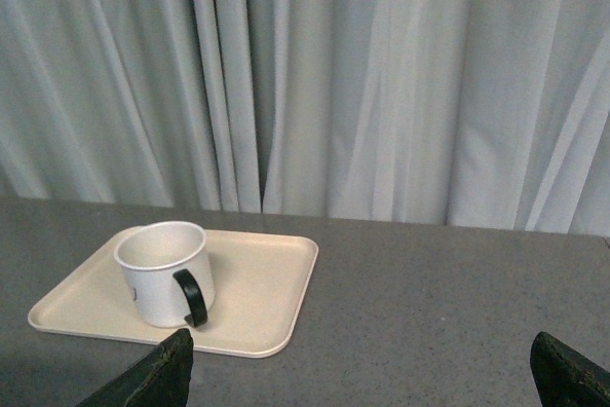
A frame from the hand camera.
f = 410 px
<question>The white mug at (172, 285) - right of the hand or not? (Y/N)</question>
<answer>N</answer>
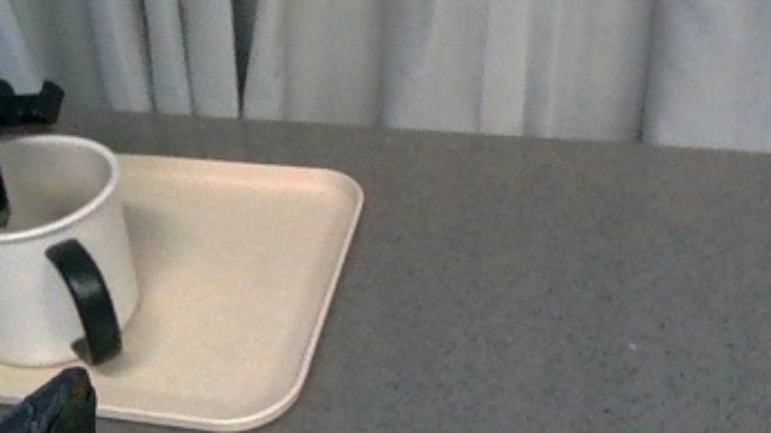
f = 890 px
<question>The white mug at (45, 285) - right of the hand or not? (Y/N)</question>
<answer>N</answer>
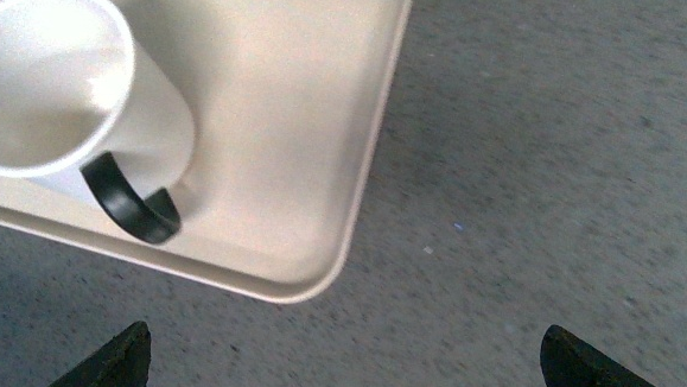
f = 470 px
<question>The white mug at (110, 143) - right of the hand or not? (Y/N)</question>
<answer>N</answer>
